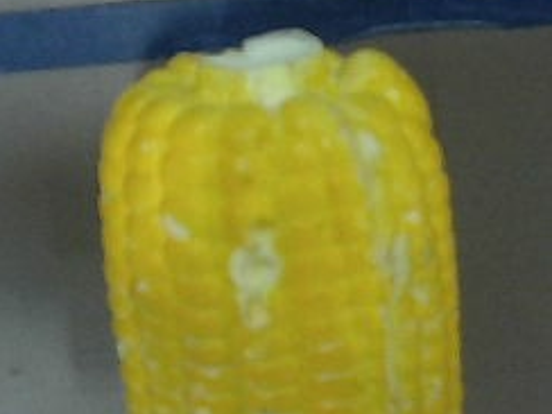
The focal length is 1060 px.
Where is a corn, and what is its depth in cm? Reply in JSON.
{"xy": [277, 195], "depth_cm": 12.6}
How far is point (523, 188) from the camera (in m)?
0.172
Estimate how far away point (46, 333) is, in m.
0.179
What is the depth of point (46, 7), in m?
0.163
